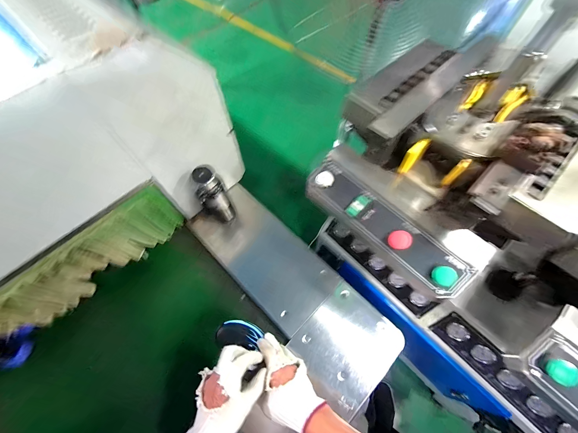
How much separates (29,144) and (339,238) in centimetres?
79.6

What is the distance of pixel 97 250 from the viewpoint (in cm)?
70.2

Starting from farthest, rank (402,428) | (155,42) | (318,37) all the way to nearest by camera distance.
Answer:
(402,428)
(318,37)
(155,42)

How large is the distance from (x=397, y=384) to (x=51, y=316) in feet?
4.564

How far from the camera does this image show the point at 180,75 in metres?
0.537

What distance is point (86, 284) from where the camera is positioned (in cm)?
74.1

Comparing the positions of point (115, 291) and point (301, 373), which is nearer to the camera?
point (301, 373)

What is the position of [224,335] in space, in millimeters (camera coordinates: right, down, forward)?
(-143, 264, 550)

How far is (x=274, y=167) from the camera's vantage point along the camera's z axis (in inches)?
81.41

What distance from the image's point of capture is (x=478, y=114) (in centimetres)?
56.5

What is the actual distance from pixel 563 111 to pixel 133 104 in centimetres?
79.9

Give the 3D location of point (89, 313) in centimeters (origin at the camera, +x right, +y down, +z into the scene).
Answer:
(-63.0, 30.8, 78.4)

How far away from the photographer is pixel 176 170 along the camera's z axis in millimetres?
703

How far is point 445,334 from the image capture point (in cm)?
74.4

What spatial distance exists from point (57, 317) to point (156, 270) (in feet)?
0.917

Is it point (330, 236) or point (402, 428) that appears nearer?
point (330, 236)

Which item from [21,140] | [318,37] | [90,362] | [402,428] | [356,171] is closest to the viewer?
[21,140]

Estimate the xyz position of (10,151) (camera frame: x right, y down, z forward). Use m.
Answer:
(-0.450, -0.106, 0.403)

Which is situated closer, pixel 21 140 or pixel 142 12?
pixel 21 140

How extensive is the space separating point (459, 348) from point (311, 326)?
438mm

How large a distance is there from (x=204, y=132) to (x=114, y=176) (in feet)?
0.806

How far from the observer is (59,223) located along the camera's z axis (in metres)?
0.560

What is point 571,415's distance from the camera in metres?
0.438
